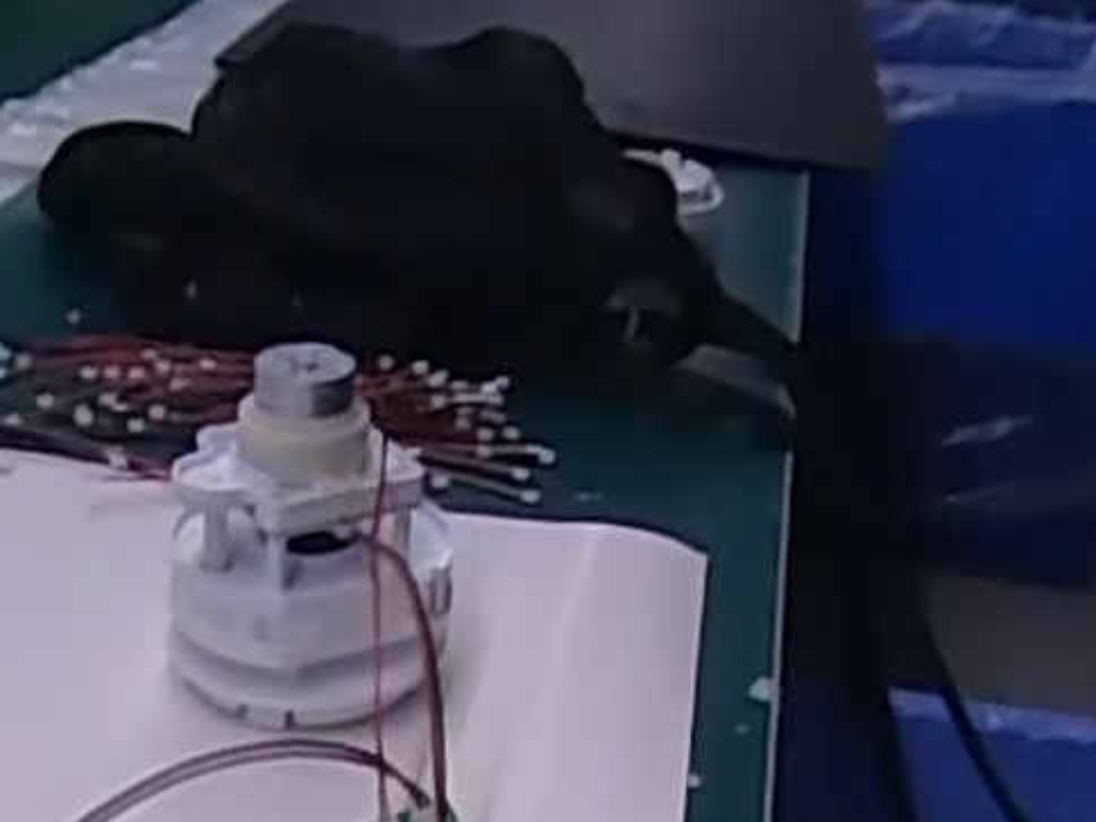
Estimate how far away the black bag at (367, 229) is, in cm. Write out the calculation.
Edges: (38, 205), (707, 257)
Physical size: about 25.9 cm
Size in pixels = sqrt((707 - 38)^2 + (257 - 205)^2) = 671 px
Focal length: about 1740 px
Depth = focal length * physical size / size in pixels = 1740 * 25.9 / 671 = 67.2 cm
